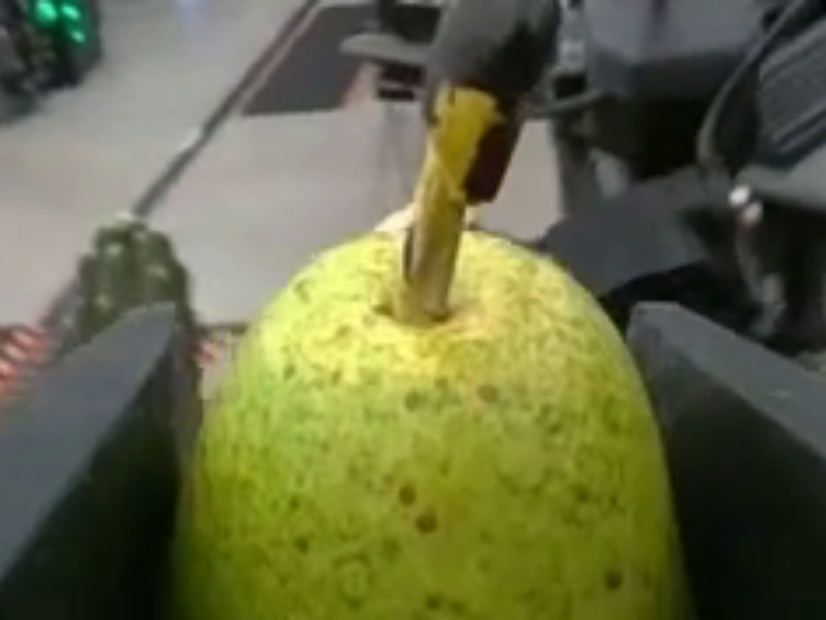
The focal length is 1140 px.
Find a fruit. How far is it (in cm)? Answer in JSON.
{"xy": [432, 604], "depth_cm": 7.5}
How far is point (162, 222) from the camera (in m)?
3.50
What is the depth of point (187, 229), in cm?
341.4
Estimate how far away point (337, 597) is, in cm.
7.6
